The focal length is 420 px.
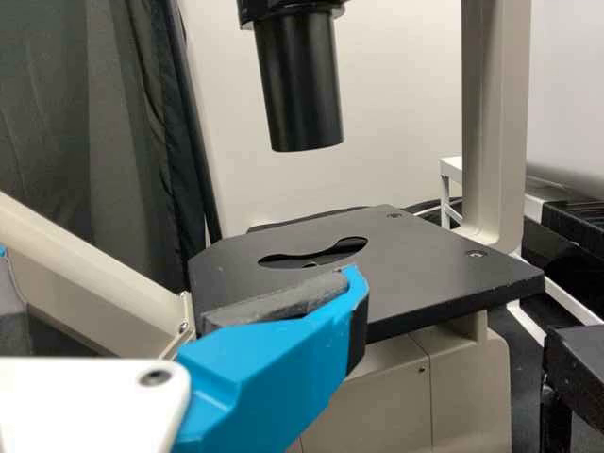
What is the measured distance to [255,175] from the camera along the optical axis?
2.915ft

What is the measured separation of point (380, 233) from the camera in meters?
0.319

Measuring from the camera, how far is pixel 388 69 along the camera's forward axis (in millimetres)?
827

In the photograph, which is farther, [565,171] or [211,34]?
[211,34]

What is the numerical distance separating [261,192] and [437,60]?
0.431 m

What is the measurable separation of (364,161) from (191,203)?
36.7cm

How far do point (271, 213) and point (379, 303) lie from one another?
0.701m

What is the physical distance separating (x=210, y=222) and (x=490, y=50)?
2.260ft

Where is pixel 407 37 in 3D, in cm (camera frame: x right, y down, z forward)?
(20.6, -35.2, 81.0)

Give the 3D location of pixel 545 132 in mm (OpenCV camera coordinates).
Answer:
(233, -85, 404)

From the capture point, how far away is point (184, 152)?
2.802 feet

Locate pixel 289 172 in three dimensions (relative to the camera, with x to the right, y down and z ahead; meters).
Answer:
(-0.020, -0.106, 0.888)

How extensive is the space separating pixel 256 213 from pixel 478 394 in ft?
2.213

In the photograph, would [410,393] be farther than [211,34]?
No

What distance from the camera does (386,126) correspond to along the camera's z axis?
0.860 m

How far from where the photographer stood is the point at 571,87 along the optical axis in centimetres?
35.8

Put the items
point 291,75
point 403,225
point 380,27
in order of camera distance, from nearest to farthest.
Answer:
point 291,75, point 403,225, point 380,27

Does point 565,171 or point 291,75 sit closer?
point 291,75

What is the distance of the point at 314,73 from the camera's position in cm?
23.1

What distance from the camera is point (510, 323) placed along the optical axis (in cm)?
47.7

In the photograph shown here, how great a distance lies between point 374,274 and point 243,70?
67.4cm

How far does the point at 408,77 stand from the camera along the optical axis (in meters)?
0.832

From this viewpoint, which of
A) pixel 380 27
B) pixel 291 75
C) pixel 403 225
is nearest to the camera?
pixel 291 75
